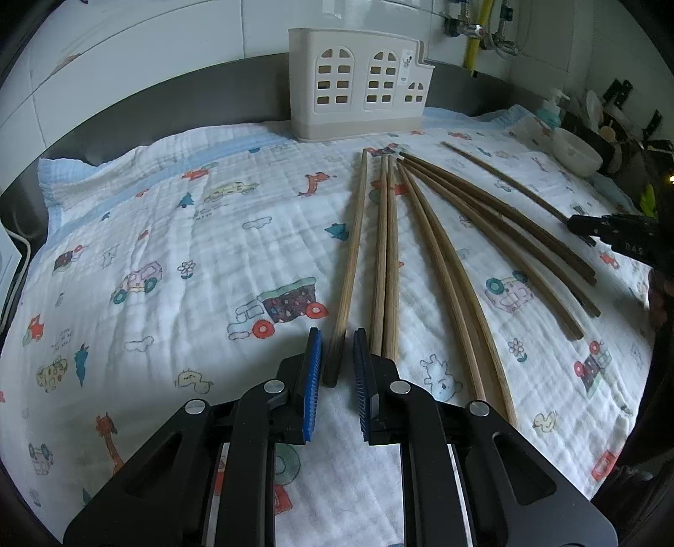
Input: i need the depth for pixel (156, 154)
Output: 235 mm
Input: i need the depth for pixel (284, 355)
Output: 120 mm
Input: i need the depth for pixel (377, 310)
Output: 135 mm
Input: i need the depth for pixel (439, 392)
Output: 109 mm
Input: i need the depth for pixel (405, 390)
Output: 72 mm
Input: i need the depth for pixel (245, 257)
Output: 161 mm
